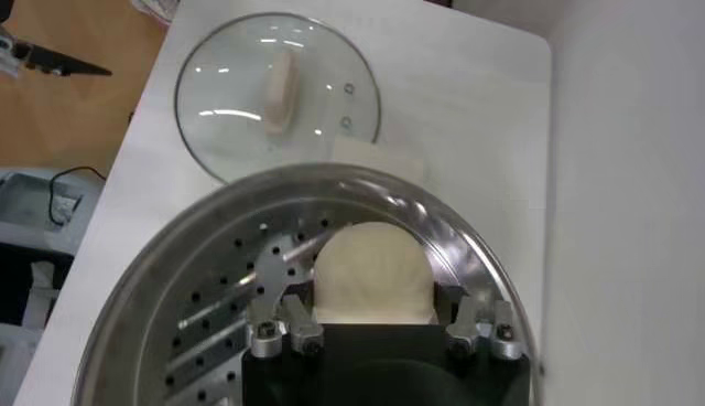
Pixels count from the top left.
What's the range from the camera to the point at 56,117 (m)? The point at 56,117 sits about 1.190 meters away.
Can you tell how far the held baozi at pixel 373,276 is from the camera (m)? 0.224 meters or so.
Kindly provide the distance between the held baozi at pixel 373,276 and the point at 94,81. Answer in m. It's about 1.460 meters.
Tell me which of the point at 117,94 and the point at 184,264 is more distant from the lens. Looks like the point at 117,94.
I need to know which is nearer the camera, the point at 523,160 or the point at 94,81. The point at 523,160, I think.
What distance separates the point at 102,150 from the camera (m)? Roughly 1.181 meters.
